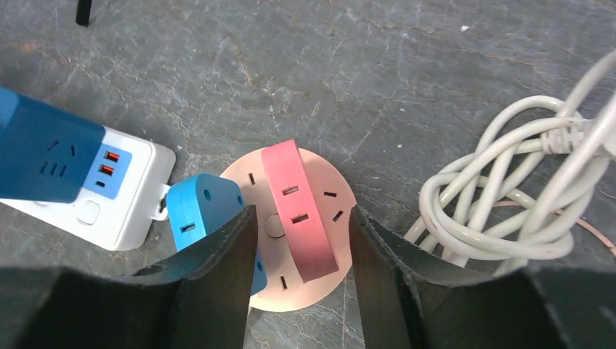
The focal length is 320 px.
3cm forward along the gripper axis — would that still leave it short of the blue plastic plug at x=50, y=141?
yes

Side offset from my fingertips to the white power strip at x=107, y=221 (centimeters)?
left: 13.3

Approach-axis distance from fingertips to the white power strip at x=107, y=221, please. Give it in centimeters. Digits only.
2.8

Operator check: the blue plastic plug at x=50, y=141 left or right of TCP?
left

